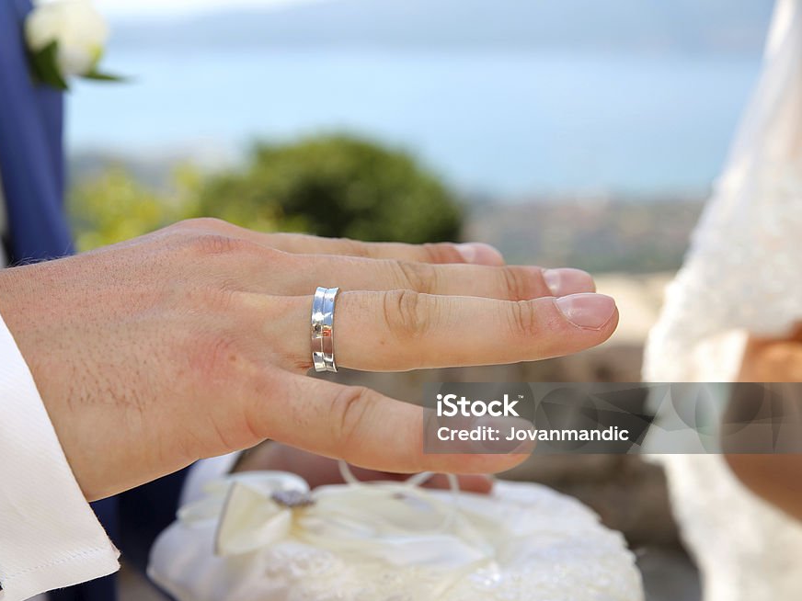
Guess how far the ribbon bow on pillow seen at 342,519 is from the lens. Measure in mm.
385 mm from the camera.
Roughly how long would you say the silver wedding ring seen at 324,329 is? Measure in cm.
2.1 cm end to end.
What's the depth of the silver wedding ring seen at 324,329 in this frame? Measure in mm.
321 mm or so.
